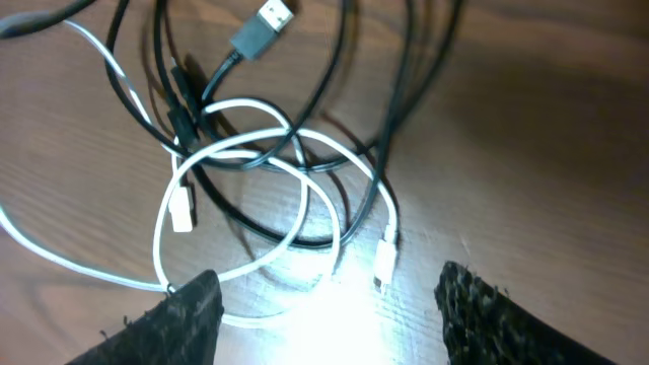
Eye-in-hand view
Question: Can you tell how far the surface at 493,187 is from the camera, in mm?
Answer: 147 mm

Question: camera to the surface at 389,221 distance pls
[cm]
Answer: 16.2 cm

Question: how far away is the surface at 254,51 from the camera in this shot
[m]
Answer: 0.169 m

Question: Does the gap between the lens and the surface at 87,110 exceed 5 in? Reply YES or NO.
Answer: YES

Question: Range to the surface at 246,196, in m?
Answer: 0.188 m

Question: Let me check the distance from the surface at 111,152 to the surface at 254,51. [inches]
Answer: 4.9 in

